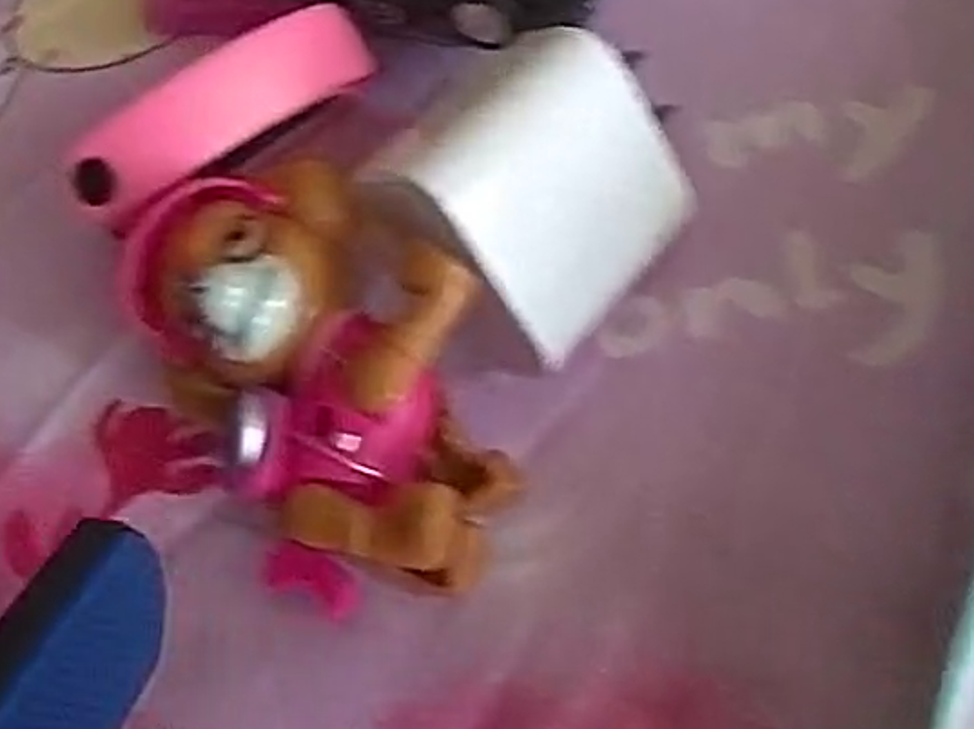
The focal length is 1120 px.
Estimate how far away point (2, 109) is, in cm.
23.2
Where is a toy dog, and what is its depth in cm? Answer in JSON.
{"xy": [234, 271], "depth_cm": 16.5}
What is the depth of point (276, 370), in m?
0.17
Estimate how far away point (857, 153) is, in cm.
20.7
